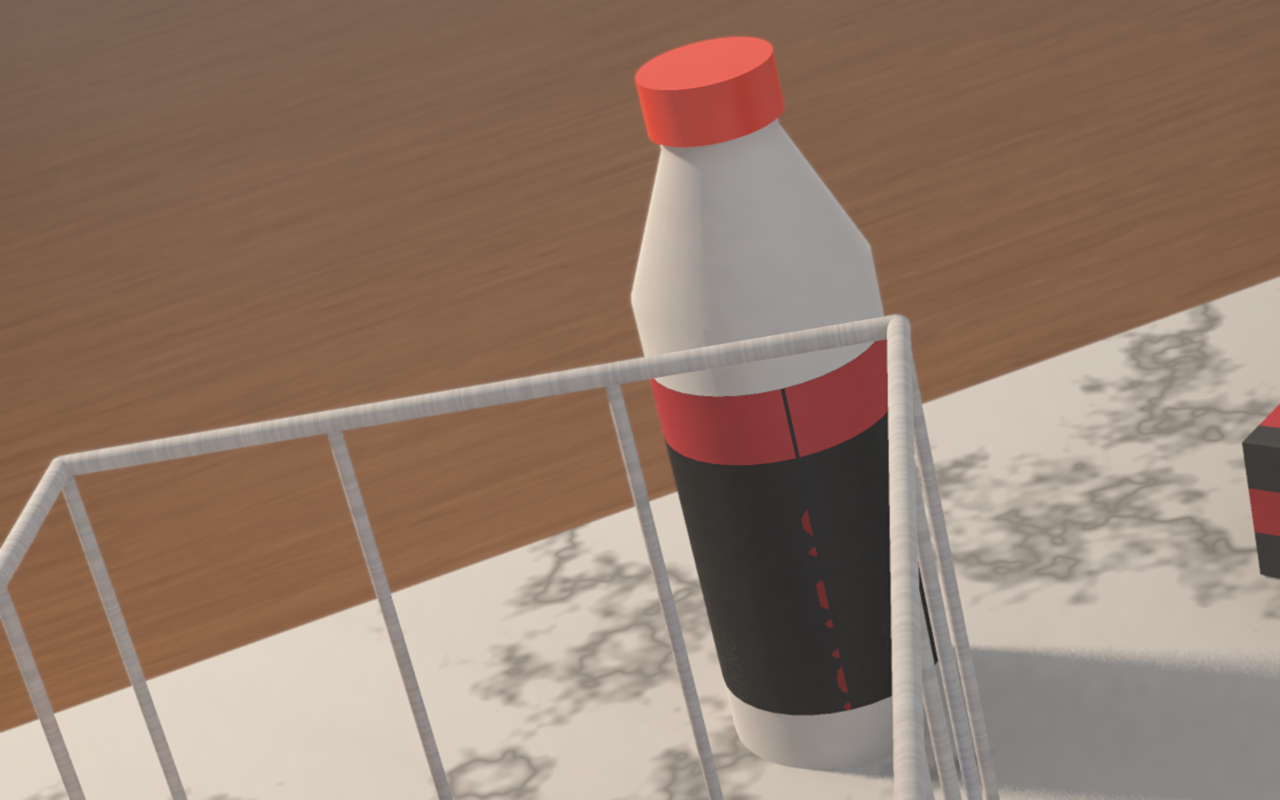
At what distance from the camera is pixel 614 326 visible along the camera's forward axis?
252.1 cm

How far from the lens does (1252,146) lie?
256.9 centimetres

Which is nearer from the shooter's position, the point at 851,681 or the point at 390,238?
the point at 851,681

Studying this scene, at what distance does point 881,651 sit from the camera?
0.601 m

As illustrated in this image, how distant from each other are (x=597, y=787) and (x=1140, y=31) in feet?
7.940

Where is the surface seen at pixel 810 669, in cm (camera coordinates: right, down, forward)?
(3.9, 6.1, 60.1)

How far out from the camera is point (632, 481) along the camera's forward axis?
1.791 ft

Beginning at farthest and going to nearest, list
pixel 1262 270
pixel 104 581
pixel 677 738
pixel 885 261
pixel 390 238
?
pixel 390 238 > pixel 885 261 > pixel 1262 270 > pixel 677 738 > pixel 104 581

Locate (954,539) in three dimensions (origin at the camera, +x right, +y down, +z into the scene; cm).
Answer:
(8.2, 3.6, 69.4)

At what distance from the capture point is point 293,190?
3.080 m

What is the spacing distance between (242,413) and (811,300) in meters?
2.011

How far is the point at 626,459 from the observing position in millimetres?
544

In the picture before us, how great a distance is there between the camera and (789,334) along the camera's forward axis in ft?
1.737

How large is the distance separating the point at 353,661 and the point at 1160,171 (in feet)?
6.454

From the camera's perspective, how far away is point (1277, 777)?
1.876ft

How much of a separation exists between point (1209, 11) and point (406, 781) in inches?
96.28

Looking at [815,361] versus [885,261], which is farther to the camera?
[885,261]

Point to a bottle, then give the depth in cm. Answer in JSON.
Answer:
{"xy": [774, 423], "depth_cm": 57.3}
